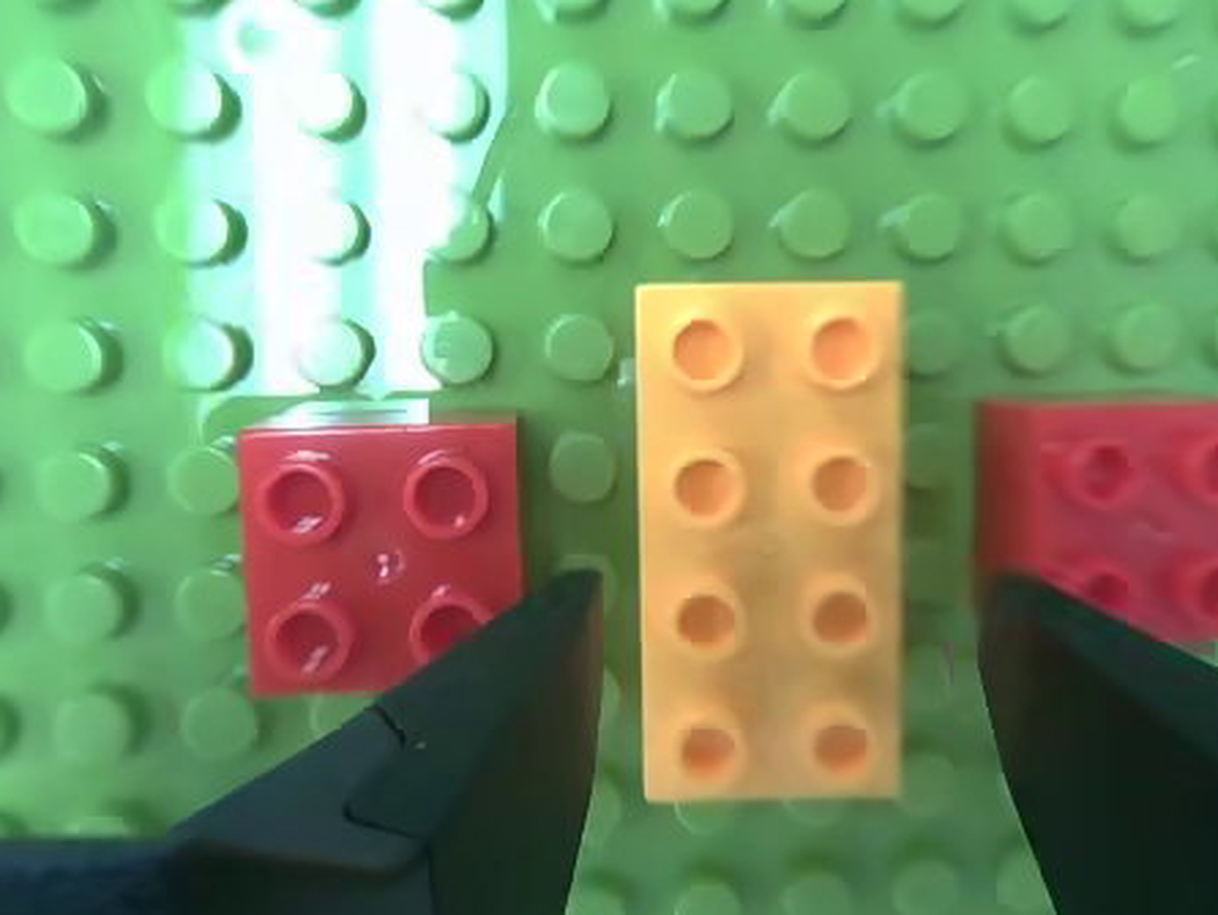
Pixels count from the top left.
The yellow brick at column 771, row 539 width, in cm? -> About 3.1 centimeters, judging by the image.
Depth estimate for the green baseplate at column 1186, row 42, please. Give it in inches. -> Somewhere near 5.9 inches.
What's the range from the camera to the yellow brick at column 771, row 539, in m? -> It's 0.127 meters away.
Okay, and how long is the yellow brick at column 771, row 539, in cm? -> I'd say 6.2 centimeters.
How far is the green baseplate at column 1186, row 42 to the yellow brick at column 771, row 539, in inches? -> They're about 3.6 inches apart.
